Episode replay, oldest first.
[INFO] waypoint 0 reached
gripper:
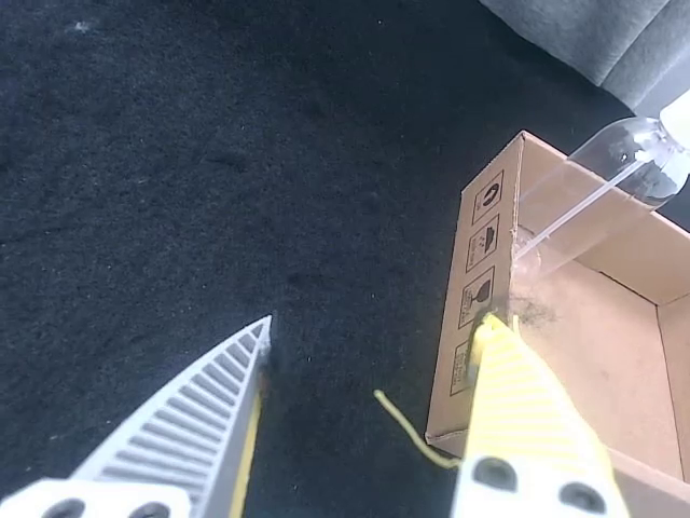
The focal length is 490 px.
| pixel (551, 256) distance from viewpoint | 26.4 centimeters |
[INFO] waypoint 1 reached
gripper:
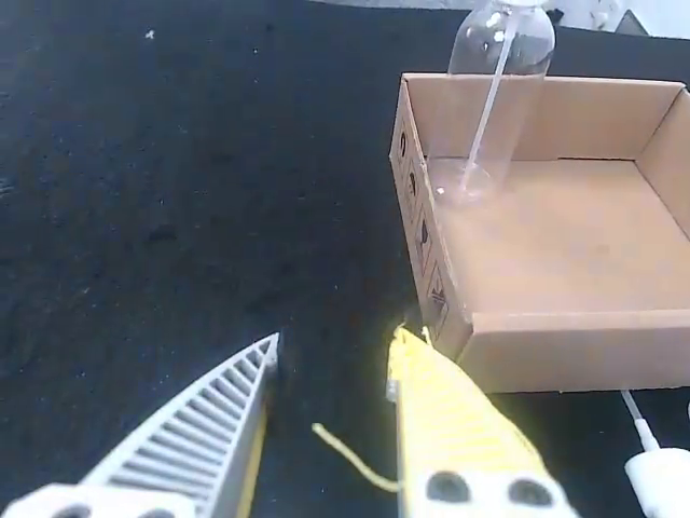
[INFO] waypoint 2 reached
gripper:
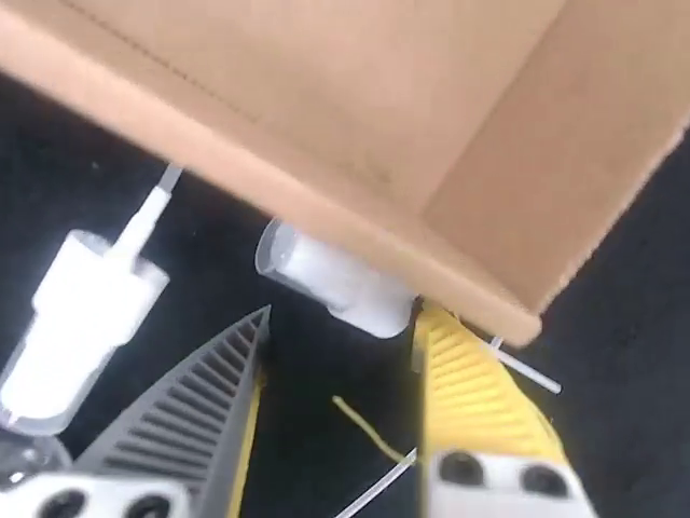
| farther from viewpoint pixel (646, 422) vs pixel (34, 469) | pixel (646, 422) |
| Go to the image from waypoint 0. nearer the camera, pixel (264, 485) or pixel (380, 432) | pixel (264, 485) |
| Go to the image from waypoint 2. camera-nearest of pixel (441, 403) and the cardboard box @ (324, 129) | pixel (441, 403) |
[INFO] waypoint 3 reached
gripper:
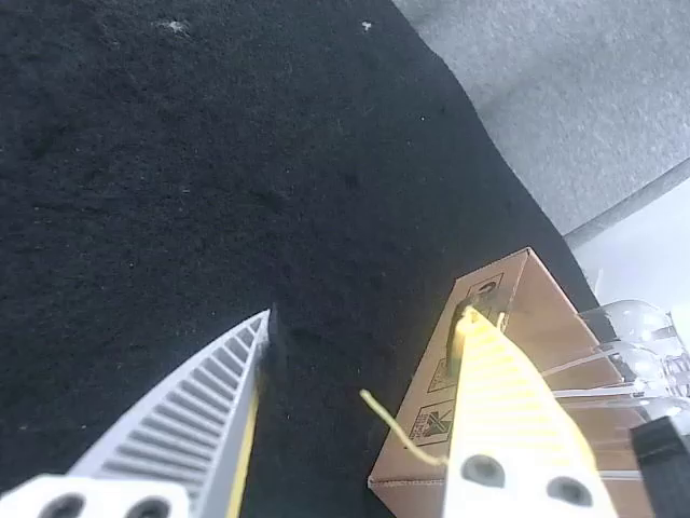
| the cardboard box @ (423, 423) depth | 21.1 centimeters |
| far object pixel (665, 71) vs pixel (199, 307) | pixel (665, 71) |
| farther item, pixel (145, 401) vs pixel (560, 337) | pixel (560, 337) |
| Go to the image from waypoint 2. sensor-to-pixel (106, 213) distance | 12.3 centimeters |
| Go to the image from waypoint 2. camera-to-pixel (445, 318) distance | 12.1 centimeters |
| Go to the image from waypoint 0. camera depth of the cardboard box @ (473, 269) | 22.9 centimeters |
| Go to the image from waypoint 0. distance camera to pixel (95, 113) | 22.1 centimeters |
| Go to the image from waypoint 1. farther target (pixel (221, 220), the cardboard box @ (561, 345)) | pixel (221, 220) |
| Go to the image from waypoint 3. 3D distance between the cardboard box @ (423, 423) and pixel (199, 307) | 10.8 centimeters |
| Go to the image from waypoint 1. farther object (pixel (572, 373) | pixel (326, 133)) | pixel (326, 133) |
